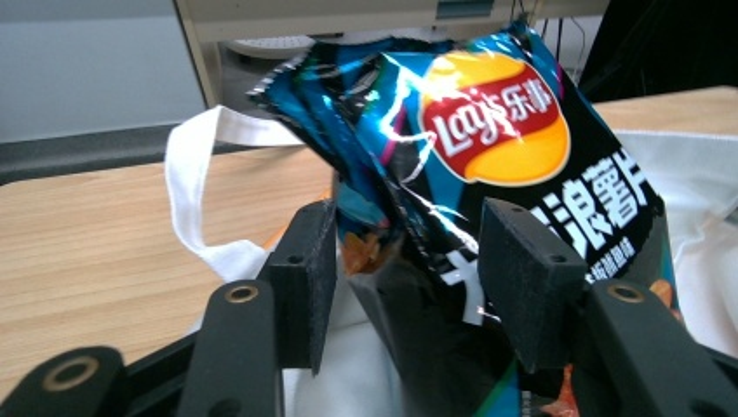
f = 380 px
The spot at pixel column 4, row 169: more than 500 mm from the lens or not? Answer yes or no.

Yes

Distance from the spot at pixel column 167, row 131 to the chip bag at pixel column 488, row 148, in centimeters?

Approx. 136.9 cm

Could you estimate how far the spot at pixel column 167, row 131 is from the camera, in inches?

Approx. 49.8 in

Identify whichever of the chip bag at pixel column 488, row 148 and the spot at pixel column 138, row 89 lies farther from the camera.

The spot at pixel column 138, row 89

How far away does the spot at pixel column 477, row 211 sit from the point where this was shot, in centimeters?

Approx. 10.9 cm

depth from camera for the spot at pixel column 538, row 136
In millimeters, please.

Approx. 131 mm

